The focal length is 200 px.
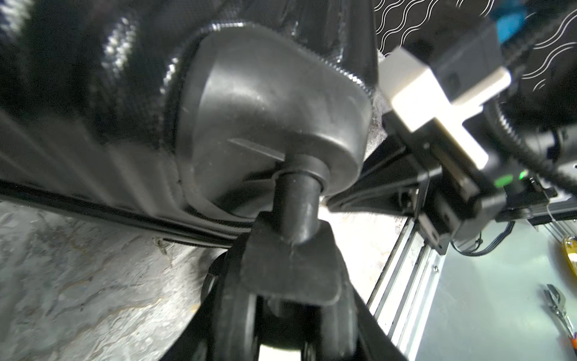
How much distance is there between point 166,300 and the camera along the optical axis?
0.686 ft

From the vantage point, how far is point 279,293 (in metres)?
0.05

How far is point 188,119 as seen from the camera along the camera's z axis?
0.06 m

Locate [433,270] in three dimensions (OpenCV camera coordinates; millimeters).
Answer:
(256, 156, 349)

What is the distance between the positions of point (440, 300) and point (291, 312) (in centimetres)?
39.7

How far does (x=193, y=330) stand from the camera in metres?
0.06

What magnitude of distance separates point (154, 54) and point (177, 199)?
0.05m

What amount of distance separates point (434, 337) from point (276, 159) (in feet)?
1.31

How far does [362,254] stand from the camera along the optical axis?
0.32 meters

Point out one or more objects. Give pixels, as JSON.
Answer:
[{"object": "caster", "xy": [296, 212]}]

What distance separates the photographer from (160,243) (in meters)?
0.22

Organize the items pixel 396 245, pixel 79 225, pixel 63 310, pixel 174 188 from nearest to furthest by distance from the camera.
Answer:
pixel 174 188, pixel 63 310, pixel 79 225, pixel 396 245

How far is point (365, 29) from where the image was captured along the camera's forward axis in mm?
66

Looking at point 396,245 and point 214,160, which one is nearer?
point 214,160

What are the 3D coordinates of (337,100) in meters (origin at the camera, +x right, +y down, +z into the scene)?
(0.016, -0.021, 0.060)

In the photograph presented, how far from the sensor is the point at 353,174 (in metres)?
0.07

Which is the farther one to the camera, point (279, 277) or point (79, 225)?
point (79, 225)

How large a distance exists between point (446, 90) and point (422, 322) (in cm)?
34.2
